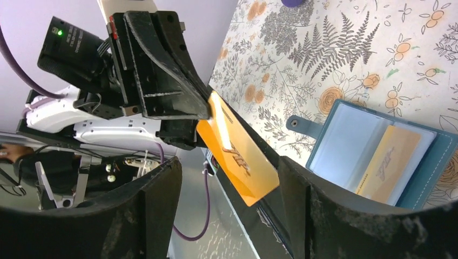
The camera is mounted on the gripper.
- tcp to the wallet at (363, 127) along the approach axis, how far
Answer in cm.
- 9.0 centimeters.
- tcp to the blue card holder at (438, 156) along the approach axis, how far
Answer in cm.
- 1.6 centimeters.
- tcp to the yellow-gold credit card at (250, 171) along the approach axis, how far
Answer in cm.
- 1.3 centimeters.
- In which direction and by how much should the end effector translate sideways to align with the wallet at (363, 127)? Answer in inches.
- 5.9 inches to the right.
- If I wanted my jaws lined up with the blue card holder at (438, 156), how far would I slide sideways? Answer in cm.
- 15.6 centimeters to the right.
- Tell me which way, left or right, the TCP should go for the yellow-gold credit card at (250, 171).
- Right.
